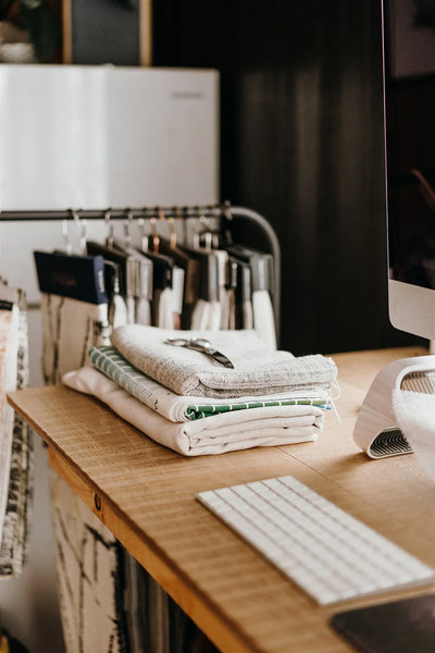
What's the z-distance of the stack of folded linen located at (209, 390) from the camera? Report lengths in m. Answer: 1.78
Determine the length of the striped textile located at (189, 403). Report lengths in m. Answer: 0.33
Depth of the folded grey towel located at (218, 377) from the viewer? Report lengths in m. Answer: 1.77
Longest side of the stack of folded linen located at (209, 390) — how long? Report lengths in m. Answer: 0.36
How long would the folded grey towel located at (218, 377) be if I held it up to a ruler? Report lengths in m. Answer: 0.31
Where along the depth axis is the white linen cloth located at (207, 428), counting from the camera? Report lengths in m. Answer: 1.72
the depth at the striped textile located at (189, 403)? Report lengths in m. Answer: 1.73
